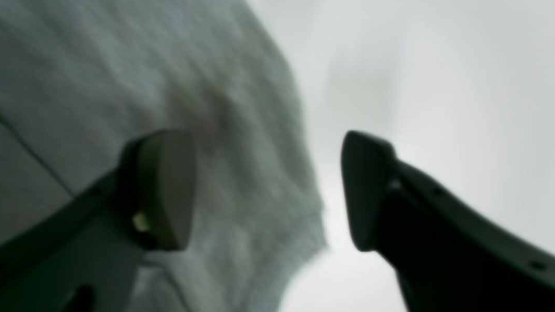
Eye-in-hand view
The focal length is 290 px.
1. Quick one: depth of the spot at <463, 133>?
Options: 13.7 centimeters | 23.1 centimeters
23.1 centimeters
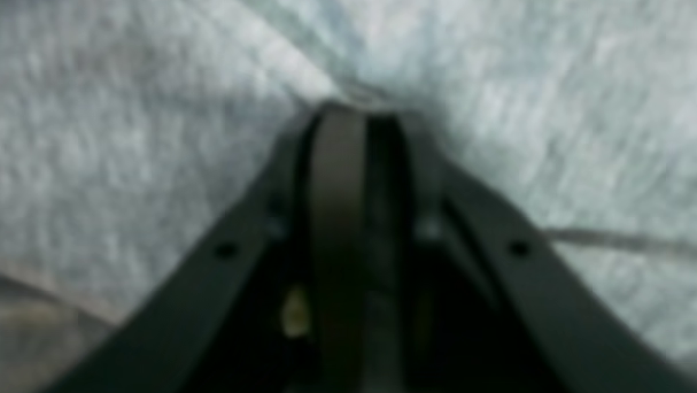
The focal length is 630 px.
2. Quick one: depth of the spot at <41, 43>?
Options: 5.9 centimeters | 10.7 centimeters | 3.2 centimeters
10.7 centimeters
